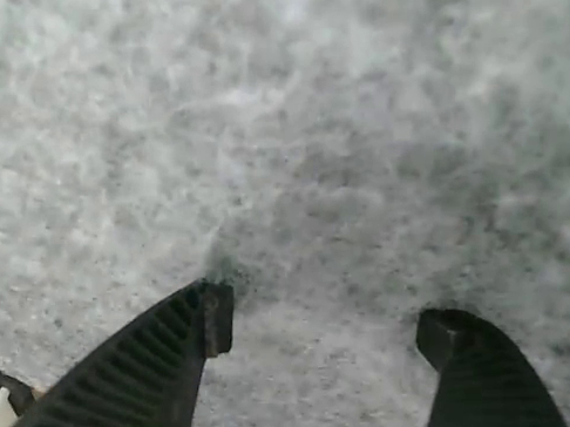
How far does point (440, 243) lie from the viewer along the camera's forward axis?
0.321ft

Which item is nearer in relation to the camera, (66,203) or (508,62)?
(508,62)

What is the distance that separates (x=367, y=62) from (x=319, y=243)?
3.8 cm

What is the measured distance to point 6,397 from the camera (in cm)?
15.6

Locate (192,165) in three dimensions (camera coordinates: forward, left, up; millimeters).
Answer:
(95, 17, 9)

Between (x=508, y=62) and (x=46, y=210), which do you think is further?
(x=46, y=210)

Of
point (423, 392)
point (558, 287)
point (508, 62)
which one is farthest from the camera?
point (423, 392)

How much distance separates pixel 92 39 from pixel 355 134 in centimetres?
4.4

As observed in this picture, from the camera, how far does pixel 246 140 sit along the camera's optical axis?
3.52 inches

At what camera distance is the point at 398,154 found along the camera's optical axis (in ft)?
0.28

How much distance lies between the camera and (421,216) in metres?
0.09

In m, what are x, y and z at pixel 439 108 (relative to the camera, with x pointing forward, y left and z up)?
(0.080, -0.023, 0.015)

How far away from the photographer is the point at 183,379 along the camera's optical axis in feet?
0.30

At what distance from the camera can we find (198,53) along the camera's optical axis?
7.9cm

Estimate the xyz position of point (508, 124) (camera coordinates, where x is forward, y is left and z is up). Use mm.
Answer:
(81, -33, 13)

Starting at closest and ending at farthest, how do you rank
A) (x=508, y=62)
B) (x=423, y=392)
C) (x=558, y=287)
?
(x=508, y=62)
(x=558, y=287)
(x=423, y=392)

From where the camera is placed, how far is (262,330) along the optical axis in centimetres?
12.3

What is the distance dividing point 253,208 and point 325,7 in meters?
0.04

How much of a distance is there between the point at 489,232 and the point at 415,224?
12mm

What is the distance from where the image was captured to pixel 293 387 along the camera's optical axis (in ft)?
0.45

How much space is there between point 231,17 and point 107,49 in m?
0.02

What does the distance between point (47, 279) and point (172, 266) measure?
3.4cm
